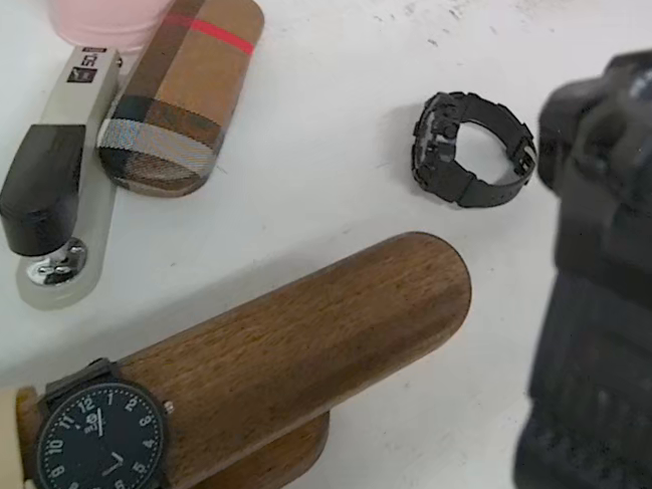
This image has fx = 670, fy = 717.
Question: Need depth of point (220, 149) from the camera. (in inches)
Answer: 16.8 inches

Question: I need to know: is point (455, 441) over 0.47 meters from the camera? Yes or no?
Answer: no

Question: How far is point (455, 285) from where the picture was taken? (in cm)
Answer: 30.0 centimeters

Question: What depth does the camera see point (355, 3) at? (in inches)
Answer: 20.8 inches

